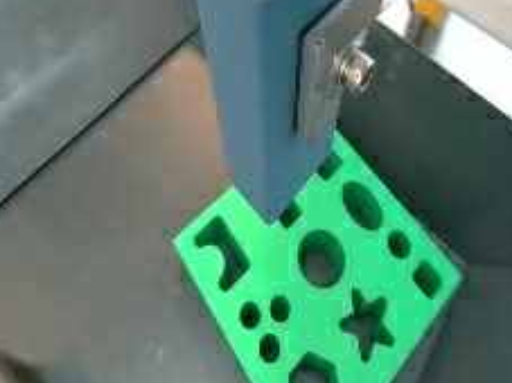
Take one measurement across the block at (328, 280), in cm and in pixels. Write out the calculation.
Real span ≈ 22.8 cm
Edge pixels: (238, 357), (407, 215)
Span in pixels = √((407 − 238)² + (357 − 215)²) = 221 px
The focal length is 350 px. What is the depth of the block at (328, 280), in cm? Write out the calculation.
Depth = focal length × real span ÷ span in pixels = 350 × 22.8 ÷ 221 = 36.1 cm
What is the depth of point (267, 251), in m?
0.39
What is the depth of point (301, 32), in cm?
12.2
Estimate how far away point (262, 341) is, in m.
0.36
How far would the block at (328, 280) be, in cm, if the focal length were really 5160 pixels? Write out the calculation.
Depth = focal length × real span ÷ span in pixels = 5160 × 22.8 ÷ 221 = 532.3 cm
